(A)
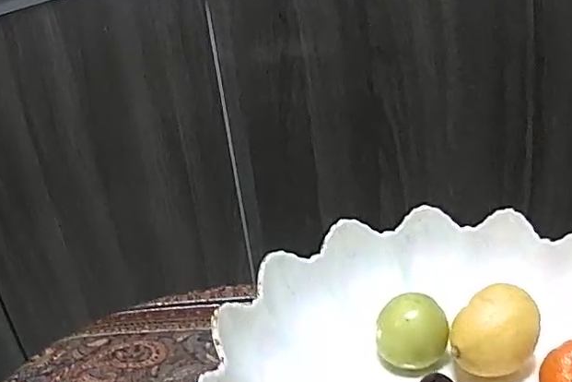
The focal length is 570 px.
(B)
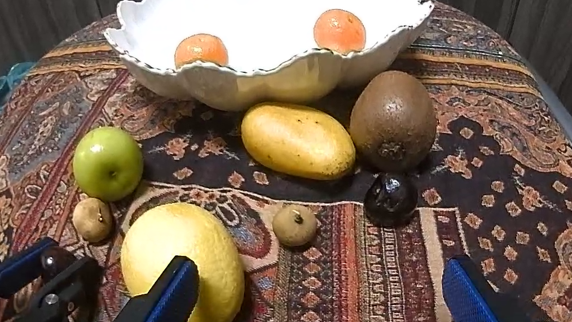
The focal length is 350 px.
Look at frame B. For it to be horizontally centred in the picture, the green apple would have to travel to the right.
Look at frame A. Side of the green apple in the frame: right.
